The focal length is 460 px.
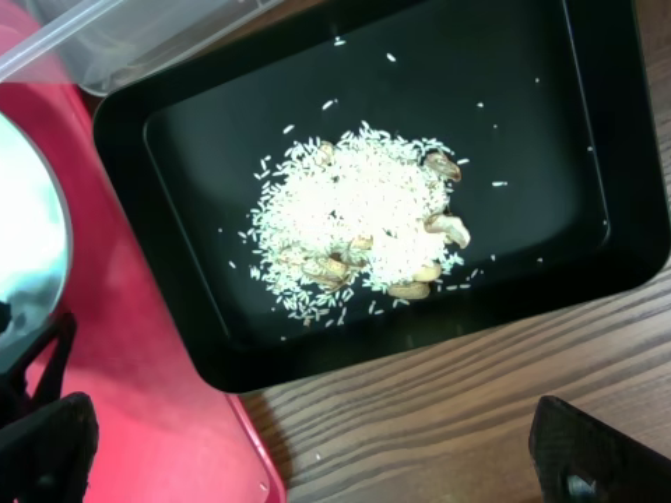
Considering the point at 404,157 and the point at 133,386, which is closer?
the point at 404,157

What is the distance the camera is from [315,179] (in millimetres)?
271

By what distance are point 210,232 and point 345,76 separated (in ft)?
0.413

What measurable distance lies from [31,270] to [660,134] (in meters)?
0.396

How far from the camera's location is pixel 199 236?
0.942 feet

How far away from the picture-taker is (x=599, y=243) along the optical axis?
0.903 feet

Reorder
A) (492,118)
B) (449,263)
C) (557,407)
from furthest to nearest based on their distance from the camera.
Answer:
1. (449,263)
2. (492,118)
3. (557,407)

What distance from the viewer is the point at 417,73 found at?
0.254 metres

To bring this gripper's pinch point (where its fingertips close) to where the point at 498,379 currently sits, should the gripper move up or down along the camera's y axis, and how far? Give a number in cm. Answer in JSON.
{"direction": "down", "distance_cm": 5.0}

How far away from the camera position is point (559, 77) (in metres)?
0.252

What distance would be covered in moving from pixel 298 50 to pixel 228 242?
122 millimetres

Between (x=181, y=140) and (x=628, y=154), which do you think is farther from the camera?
(x=181, y=140)

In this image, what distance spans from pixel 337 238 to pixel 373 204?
30mm

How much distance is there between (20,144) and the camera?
273mm

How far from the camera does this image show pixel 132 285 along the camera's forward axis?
0.982 feet

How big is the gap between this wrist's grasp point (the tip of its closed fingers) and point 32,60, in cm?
17.5

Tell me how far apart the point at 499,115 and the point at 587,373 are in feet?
0.577

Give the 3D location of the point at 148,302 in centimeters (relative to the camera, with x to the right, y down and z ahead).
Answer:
(-12.7, 3.5, 30.2)

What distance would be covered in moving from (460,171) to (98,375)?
0.285 m

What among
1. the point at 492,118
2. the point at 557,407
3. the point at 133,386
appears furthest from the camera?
the point at 133,386

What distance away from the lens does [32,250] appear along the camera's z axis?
0.962ft

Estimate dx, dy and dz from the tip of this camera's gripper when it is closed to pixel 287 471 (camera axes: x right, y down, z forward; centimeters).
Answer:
(-3.1, 12.9, 24.0)

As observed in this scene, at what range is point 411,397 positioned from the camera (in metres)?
0.312

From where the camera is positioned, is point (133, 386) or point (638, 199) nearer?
point (638, 199)

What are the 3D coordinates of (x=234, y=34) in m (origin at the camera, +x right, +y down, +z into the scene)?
(-0.057, -0.123, 0.252)

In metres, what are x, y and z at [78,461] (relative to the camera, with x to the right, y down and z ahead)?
(-0.051, 0.042, 0.086)

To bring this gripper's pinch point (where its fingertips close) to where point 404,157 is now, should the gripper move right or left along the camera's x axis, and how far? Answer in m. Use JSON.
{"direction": "right", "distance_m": 0.045}
